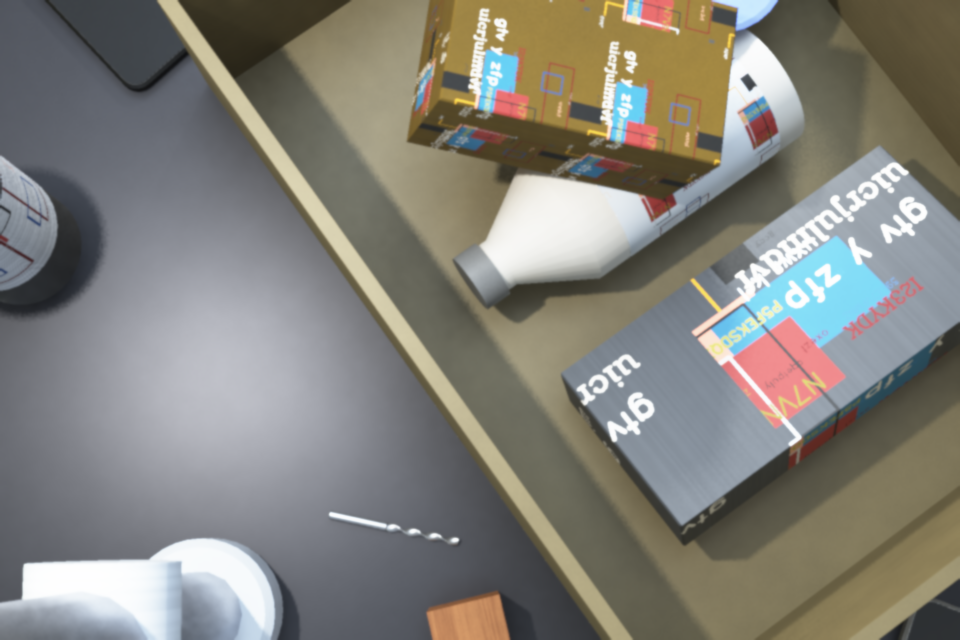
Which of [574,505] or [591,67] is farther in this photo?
[574,505]

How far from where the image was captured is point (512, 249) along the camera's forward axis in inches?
24.49

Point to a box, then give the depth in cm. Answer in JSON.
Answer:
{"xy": [777, 344], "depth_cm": 61.5}

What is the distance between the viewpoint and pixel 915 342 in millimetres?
603

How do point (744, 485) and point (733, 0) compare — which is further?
point (733, 0)

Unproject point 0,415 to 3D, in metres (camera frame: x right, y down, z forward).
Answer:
(-0.242, 0.048, 0.663)

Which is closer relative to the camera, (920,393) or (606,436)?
(606,436)

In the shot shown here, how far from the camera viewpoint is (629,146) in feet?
1.794

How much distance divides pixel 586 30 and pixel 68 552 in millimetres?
359

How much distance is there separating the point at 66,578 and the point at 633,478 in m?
0.287

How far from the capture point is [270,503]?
65.6cm

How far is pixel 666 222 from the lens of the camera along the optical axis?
629 mm

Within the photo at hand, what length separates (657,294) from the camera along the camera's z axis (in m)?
0.670

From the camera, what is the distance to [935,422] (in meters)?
0.661

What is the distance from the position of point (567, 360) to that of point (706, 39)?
18.3 cm

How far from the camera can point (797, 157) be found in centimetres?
68.2

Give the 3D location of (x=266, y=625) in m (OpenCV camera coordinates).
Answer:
(-0.100, 0.143, 0.614)

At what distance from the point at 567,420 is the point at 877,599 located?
175 mm
